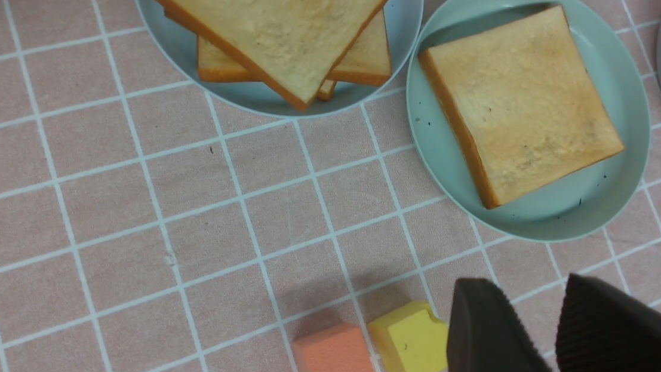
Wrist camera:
is pixel (27, 207) closer than 74 centimetres to the camera
a: Yes
b: No
=> a
Between pixel (30, 357) and pixel (559, 189), how much farther out is the latter?
a: 2.9 centimetres
b: 5.4 centimetres
c: 9.9 centimetres
d: 18.3 centimetres
=> c
Estimate how far from the lens pixel (473, 311) is.
a: 20.4 centimetres
b: 5.0 centimetres
c: 2.5 centimetres
d: 10.1 centimetres
=> d
What distance separates pixel (337, 305) from the camera?
a: 14.7 centimetres
b: 22.2 centimetres
c: 50.6 centimetres
d: 33.5 centimetres
=> d
Which is closer to where the photo was taken from, pixel (519, 46) or pixel (49, 128)?
a: pixel (49, 128)
b: pixel (519, 46)
=> a
Between pixel (559, 189) and pixel (27, 207), how far is it?
a: 61.6 centimetres
b: 34.5 centimetres
=> b
